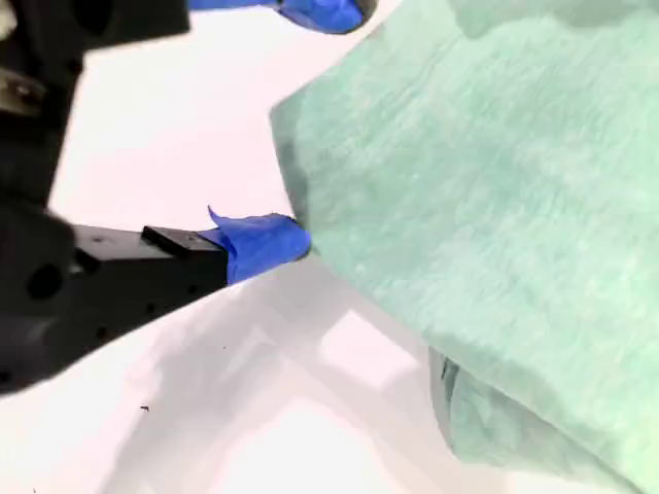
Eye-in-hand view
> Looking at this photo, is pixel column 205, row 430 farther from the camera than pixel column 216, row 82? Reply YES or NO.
NO.
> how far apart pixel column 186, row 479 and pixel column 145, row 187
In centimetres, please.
16.5
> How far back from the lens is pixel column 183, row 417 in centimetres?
20.1
